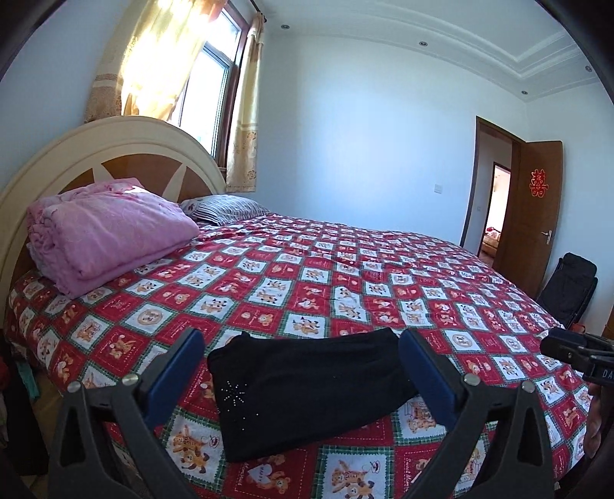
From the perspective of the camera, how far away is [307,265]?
0.730 meters

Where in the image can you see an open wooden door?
(533, 215)

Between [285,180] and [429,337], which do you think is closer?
[429,337]

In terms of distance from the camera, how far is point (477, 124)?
1758 millimetres

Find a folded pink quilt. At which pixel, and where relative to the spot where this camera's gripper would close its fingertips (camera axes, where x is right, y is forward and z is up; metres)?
(104, 234), offset (-0.466, 0.283, 0.100)

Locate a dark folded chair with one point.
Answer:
(572,288)

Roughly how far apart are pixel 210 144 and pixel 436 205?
2.298 meters

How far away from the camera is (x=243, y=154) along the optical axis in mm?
1761

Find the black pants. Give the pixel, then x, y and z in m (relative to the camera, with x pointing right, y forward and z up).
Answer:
(307, 388), at (0.010, 0.274, -0.164)

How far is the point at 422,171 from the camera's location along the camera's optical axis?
82.92 inches

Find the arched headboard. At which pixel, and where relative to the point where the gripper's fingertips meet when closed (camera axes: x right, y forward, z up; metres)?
(115, 150), offset (-0.768, 0.540, 0.500)

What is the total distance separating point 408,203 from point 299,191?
1.172 m

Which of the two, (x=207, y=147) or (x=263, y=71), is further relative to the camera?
(x=263, y=71)

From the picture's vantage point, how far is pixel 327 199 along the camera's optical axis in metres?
2.379

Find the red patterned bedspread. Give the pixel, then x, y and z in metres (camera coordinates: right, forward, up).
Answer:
(345, 276), at (0.136, 0.684, -0.044)

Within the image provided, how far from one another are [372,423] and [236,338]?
8.59 inches

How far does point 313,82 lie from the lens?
1.977 meters

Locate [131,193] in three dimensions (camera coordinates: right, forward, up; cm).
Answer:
(-55.1, 59.8, 22.4)

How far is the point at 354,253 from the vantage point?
0.940 m

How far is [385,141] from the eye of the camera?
6.831 feet

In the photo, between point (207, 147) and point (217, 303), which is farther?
point (207, 147)

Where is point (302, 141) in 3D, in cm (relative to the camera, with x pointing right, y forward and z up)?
(2.5, 222.3, 125.9)

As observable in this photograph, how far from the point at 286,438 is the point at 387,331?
0.815 feet
